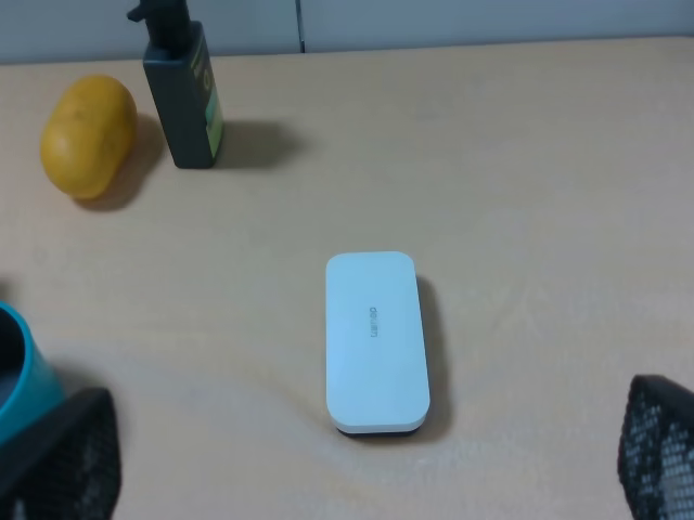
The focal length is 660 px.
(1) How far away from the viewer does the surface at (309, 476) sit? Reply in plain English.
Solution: Its depth is about 386 mm.
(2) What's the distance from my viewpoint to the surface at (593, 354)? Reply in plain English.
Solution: Depth: 433 mm.
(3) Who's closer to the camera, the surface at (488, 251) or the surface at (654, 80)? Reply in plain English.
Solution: The surface at (488, 251) is nearer the lens.
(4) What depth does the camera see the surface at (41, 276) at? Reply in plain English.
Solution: Looks like 489 mm.
